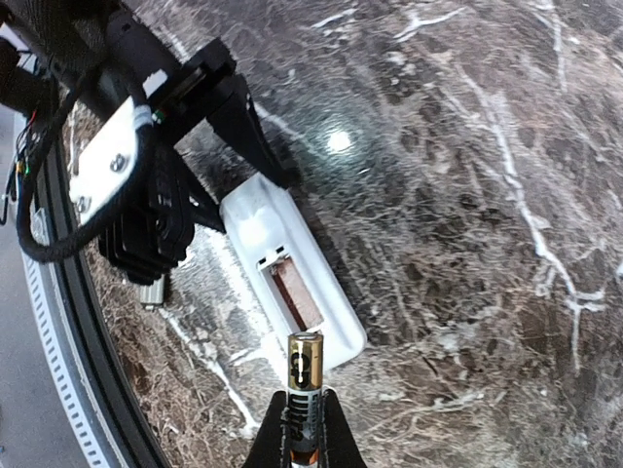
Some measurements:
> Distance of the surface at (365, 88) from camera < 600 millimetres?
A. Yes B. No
A
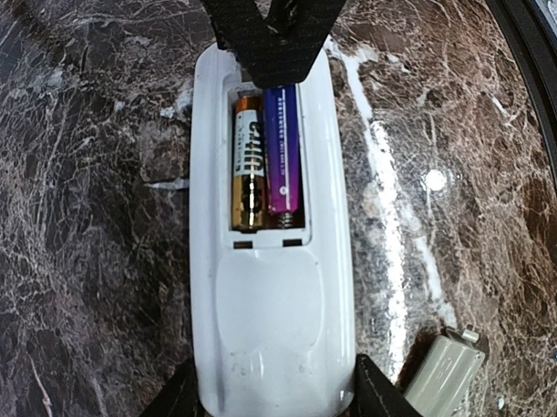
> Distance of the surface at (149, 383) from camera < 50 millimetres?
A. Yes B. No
B
